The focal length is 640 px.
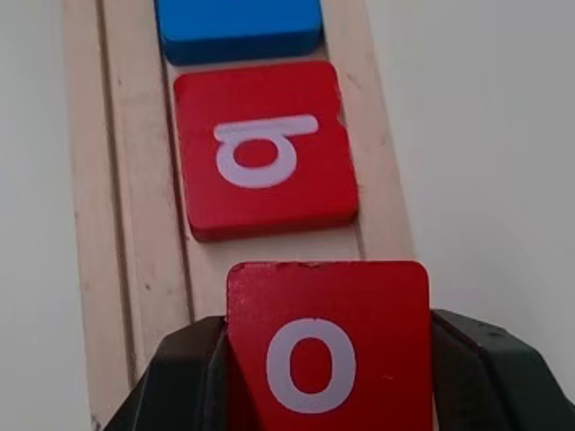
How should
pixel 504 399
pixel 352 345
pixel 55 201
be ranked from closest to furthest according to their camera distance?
pixel 504 399 < pixel 352 345 < pixel 55 201

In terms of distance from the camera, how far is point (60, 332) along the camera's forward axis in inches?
4.47

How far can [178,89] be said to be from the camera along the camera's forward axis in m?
0.12

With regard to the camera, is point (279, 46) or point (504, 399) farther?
point (279, 46)

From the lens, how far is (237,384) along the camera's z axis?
0.301 feet

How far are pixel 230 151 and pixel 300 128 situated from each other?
14 mm

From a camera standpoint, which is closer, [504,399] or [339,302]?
[504,399]

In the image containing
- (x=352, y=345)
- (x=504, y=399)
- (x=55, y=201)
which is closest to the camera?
(x=504, y=399)

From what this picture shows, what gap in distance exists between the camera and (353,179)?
12.0 centimetres

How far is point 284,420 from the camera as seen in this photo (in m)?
0.09

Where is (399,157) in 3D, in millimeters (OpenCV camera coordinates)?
(22, -11, 129)

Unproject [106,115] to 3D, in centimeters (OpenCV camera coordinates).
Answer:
(-3.4, -1.9, 12.1)

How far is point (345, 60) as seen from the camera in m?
0.13

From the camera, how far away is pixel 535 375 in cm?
7.3

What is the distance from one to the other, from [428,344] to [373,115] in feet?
0.17

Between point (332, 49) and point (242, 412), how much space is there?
0.246ft

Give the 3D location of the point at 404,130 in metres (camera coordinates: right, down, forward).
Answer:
(0.023, -0.017, 0.131)

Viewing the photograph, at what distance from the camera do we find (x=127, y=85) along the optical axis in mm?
124

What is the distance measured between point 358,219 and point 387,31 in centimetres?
4.4

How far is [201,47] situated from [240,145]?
2.2 centimetres

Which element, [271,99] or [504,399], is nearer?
[504,399]

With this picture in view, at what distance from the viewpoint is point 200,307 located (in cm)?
11.4

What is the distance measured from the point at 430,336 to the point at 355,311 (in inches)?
0.45
